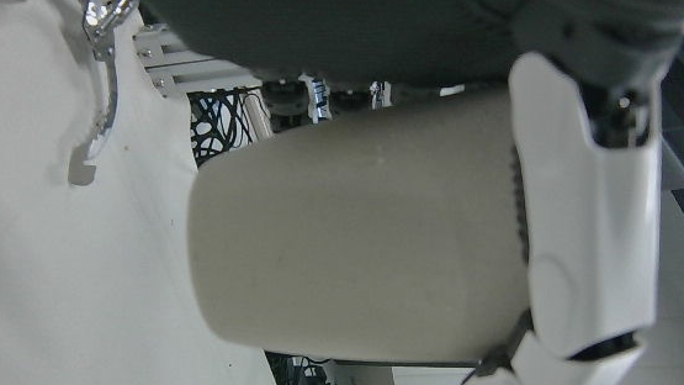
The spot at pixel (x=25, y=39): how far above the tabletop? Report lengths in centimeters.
0.0
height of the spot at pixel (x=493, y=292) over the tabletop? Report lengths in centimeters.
28.9
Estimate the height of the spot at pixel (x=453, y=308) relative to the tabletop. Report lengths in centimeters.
28.2
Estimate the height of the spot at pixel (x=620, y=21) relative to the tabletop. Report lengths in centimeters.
30.3
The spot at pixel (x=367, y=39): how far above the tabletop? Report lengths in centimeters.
27.3
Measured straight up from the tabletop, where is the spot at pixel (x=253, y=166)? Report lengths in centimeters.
24.2
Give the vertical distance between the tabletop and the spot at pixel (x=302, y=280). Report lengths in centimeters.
25.3
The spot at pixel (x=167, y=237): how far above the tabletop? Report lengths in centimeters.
0.0
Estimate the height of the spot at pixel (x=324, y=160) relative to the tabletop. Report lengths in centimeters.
25.9
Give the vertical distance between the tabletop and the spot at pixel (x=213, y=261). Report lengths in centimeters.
23.2
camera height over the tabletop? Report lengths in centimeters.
28.1
